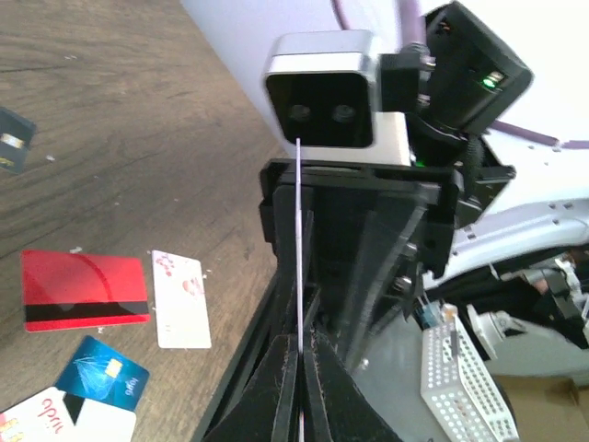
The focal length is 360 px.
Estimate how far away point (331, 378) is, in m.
0.067
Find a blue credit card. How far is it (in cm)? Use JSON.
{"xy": [98, 375], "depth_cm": 23.1}
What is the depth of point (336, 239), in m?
0.174
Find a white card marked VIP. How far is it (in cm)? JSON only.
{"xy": [40, 419], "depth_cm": 19.5}
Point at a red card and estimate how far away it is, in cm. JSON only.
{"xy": [72, 290], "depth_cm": 24.3}
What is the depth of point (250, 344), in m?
0.361
